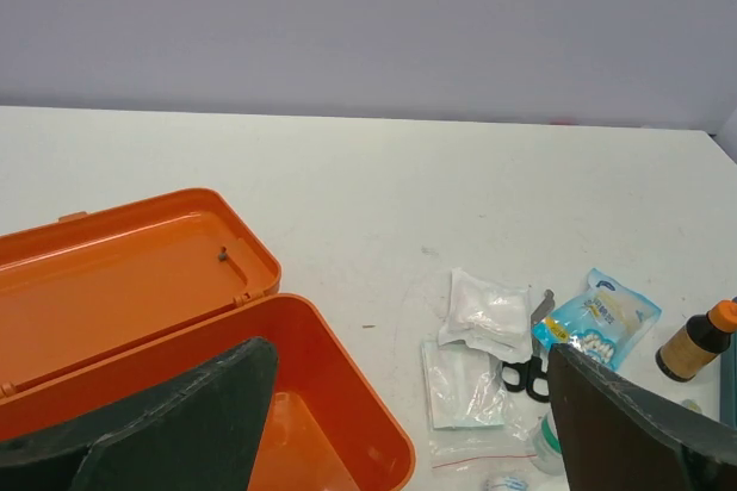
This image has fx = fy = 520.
**Question:** If the gripper moved sideways into the white bottle at pixel column 546, row 459, which side of the gripper, left or right, would trail behind the contact, as the camera sees it?
**Answer:** Left.

**Question:** Hit the white bottle at pixel column 546, row 459 from its left side, as seen in the image: would it move toward the picture's middle?
**Answer:** No.

**Question:** If this photo were mirrored left to right, would the blue snack-like packet at pixel column 606, row 318 end up on the right half?
**Answer:** No.

